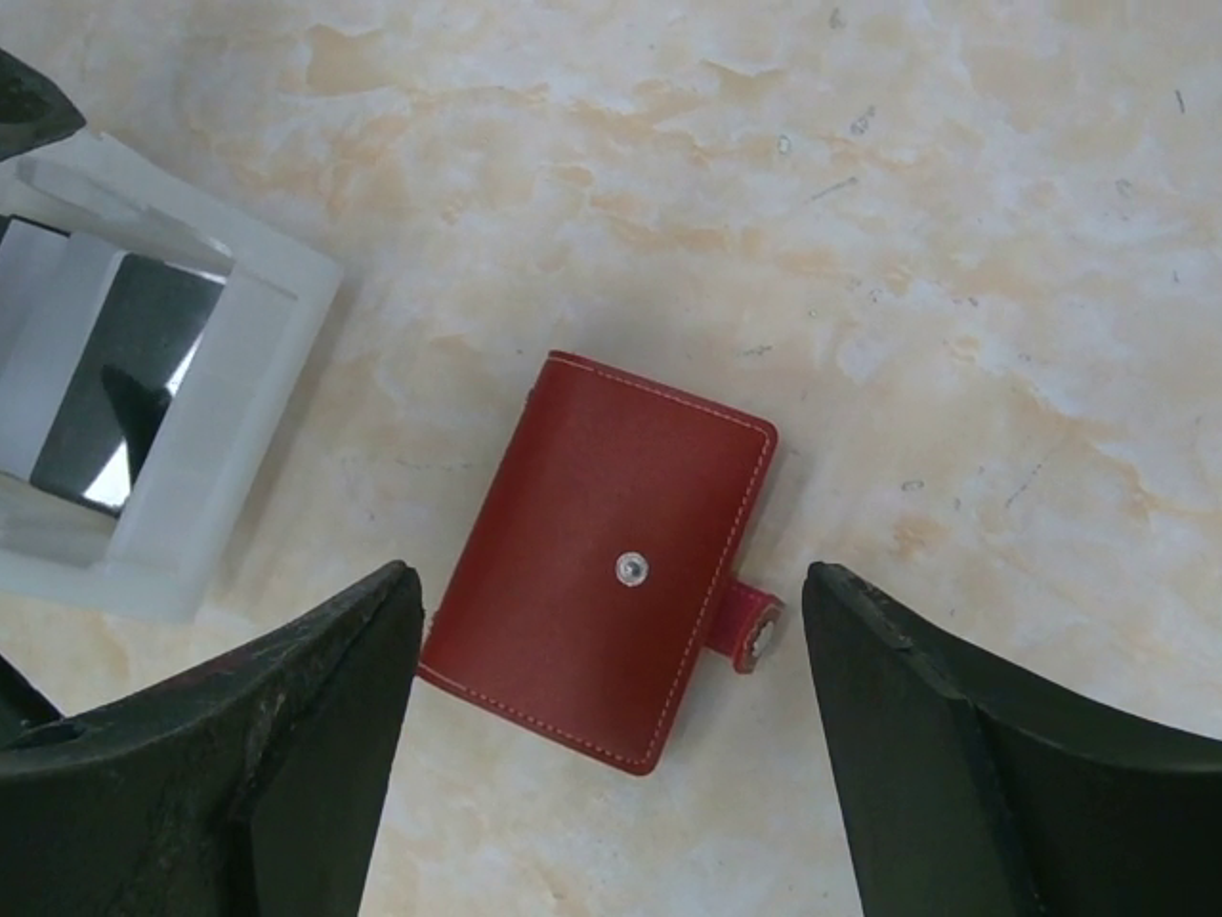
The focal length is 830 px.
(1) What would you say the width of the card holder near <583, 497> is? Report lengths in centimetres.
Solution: 9.4 cm wide.
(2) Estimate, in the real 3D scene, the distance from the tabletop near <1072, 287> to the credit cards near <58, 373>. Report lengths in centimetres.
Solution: The distance is about 32.8 cm.
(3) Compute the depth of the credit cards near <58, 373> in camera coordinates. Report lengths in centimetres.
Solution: 27.9 cm or so.
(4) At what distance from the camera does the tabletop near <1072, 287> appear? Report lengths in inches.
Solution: 9.4 in, roughly.
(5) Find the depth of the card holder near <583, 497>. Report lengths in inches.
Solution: 9.3 in from the camera.
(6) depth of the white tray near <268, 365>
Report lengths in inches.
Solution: About 9.9 in.
